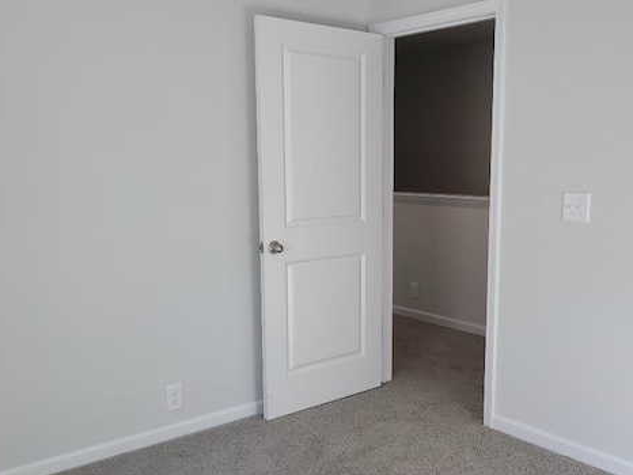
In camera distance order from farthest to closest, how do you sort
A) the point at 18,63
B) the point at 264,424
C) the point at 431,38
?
1. the point at 431,38
2. the point at 264,424
3. the point at 18,63

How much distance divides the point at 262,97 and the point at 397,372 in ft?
6.17

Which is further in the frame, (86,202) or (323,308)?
(323,308)

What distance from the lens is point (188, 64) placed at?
2799 millimetres

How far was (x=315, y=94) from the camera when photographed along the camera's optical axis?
3.05 m

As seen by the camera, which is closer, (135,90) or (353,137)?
(135,90)

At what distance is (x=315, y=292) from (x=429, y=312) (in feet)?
6.50

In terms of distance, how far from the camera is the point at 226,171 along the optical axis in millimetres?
2966

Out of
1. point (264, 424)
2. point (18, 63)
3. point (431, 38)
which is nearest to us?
point (18, 63)

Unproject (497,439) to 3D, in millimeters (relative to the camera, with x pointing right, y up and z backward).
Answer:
(857, -953, -2813)

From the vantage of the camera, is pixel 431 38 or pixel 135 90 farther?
pixel 431 38

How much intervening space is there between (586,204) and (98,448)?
2344 mm

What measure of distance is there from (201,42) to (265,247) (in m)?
0.99

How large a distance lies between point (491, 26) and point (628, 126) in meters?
2.77

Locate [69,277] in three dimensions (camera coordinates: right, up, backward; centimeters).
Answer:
(-101, -17, -258)

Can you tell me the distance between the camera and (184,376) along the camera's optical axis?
2.94 meters

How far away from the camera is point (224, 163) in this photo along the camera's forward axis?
2.96 metres

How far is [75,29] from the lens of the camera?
2.51 metres

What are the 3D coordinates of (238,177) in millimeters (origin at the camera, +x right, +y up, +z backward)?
(-378, 294, -3006)

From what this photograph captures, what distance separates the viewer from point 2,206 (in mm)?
2402

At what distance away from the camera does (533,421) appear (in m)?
2.77

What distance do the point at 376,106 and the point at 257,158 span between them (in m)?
0.74

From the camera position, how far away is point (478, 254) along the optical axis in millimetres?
4457
